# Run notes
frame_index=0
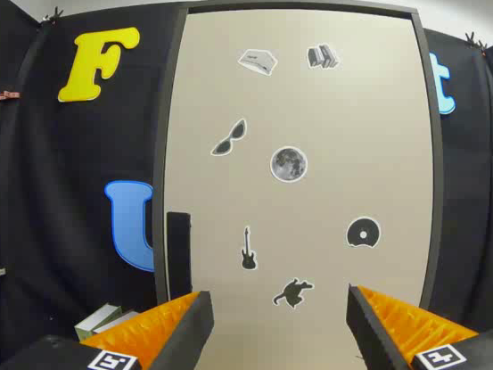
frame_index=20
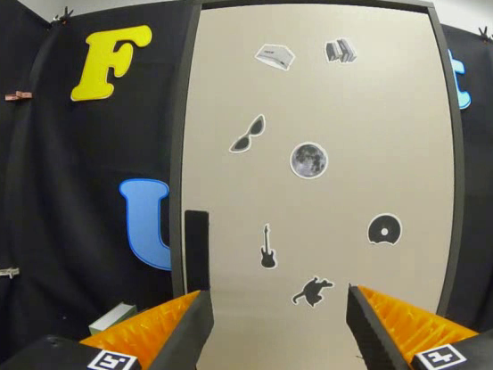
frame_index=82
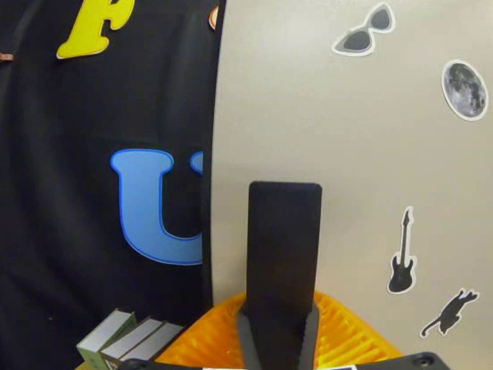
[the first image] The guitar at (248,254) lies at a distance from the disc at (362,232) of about 150 millimeters.
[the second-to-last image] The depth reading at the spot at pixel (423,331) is 87 millimeters.
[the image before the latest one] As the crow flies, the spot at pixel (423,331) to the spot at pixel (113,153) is 1009 millimeters.
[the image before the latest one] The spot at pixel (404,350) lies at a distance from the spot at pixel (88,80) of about 1210 millimeters.
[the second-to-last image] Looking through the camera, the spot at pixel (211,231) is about 374 millimeters away.
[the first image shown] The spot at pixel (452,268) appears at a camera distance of 884 millimeters.
